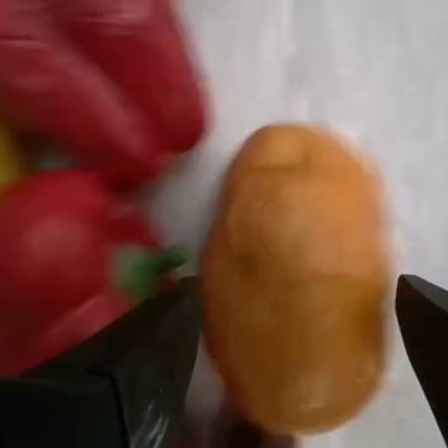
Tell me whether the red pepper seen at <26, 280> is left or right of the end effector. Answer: left
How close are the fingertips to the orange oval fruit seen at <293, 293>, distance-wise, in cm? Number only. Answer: 0.2
